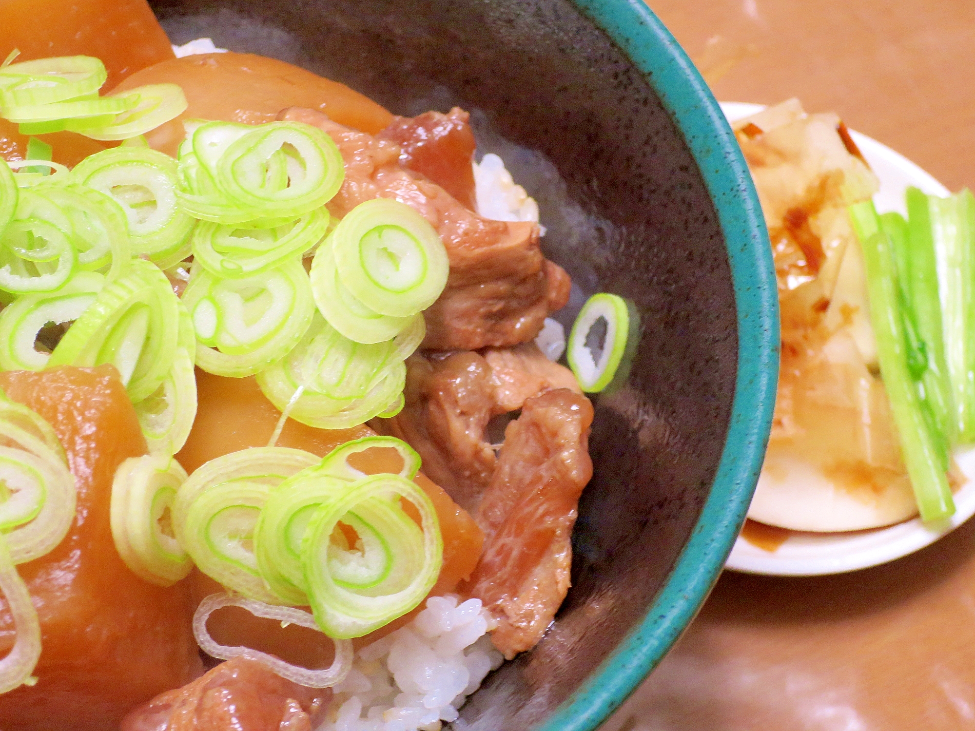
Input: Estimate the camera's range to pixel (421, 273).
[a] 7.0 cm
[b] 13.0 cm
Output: b
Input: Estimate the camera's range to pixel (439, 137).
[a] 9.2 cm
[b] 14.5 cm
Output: b
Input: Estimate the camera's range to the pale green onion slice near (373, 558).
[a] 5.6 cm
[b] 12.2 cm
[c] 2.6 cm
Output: b
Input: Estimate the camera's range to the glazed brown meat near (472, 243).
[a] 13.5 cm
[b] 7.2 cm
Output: a
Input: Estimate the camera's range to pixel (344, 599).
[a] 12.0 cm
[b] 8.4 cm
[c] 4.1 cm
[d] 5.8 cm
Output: a
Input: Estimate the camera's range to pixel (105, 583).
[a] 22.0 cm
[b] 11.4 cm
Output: b
